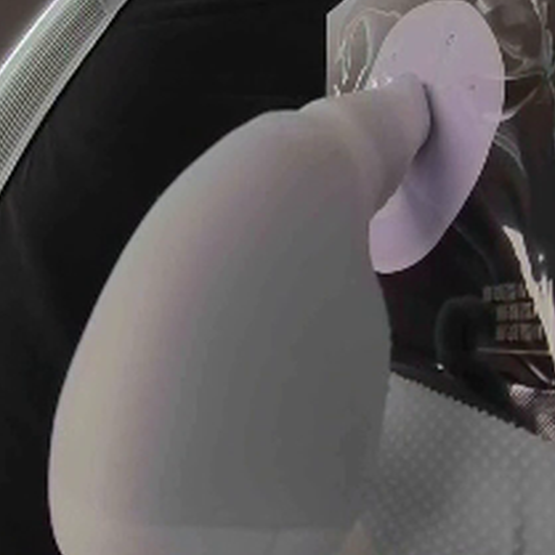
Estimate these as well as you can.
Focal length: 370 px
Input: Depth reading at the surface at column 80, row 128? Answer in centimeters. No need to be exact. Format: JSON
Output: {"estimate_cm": 109}
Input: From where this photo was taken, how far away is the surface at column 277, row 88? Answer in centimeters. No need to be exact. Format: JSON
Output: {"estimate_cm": 85}
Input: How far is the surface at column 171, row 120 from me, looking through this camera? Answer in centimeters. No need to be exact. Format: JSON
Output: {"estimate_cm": 94}
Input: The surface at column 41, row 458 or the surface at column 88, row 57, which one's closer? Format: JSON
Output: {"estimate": "surface at column 41, row 458"}
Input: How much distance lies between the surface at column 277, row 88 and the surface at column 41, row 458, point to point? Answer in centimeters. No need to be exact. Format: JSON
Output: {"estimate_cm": 92}
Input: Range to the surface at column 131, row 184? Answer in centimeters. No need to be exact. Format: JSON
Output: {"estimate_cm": 91}
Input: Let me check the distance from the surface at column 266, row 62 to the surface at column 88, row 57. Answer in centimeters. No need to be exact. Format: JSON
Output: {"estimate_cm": 88}
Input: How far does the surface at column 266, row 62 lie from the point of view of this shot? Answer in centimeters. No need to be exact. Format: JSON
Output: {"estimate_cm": 89}
